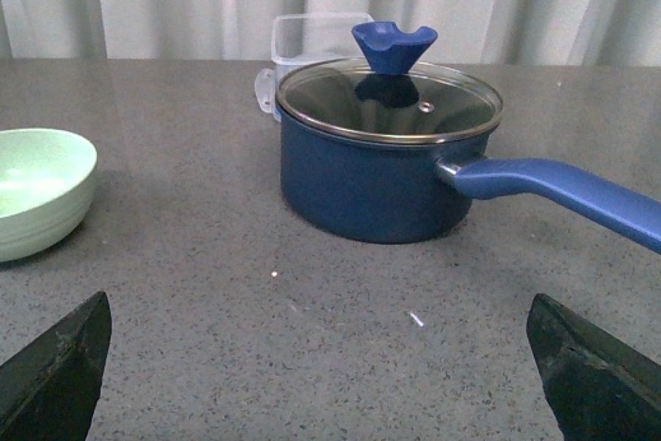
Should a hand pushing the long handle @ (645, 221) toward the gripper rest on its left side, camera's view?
no
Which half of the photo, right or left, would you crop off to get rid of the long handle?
right
